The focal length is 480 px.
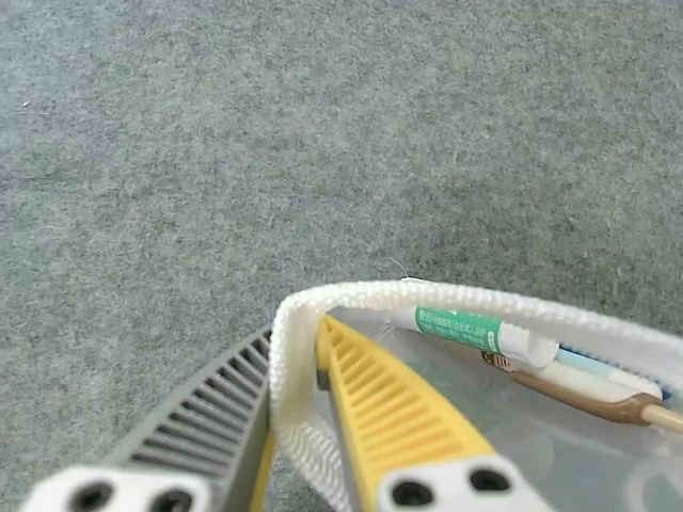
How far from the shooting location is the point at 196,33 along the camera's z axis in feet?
1.067

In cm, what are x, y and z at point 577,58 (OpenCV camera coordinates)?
(18.2, -14.0, 35.8)

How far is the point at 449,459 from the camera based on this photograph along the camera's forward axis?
80 mm

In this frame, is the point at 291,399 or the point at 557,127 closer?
the point at 291,399

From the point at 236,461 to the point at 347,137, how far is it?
0.867 ft

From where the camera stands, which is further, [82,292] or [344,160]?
[344,160]

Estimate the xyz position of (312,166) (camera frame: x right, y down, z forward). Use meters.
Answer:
(-0.011, -0.053, 0.312)

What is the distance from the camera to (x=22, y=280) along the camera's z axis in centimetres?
27.6

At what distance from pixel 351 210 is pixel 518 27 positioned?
0.192 m

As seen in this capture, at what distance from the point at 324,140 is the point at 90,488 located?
0.891ft

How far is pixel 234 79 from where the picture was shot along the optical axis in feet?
1.051

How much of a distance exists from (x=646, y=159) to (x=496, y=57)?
0.419 feet

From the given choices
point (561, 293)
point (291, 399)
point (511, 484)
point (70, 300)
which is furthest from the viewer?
point (561, 293)

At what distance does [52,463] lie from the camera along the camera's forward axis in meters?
0.256

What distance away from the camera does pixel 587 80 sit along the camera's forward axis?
354 millimetres

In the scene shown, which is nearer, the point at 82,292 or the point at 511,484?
the point at 511,484

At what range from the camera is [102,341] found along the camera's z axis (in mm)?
273

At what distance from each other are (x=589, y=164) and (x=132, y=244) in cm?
30.5

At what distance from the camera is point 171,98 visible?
12.29 inches

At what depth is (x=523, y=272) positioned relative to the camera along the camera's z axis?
0.312 m

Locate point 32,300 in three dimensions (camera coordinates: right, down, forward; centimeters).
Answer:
(-16.7, 2.9, 27.4)

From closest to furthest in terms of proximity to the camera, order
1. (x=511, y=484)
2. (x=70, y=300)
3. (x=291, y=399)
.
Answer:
1. (x=511, y=484)
2. (x=291, y=399)
3. (x=70, y=300)

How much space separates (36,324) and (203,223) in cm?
10.6
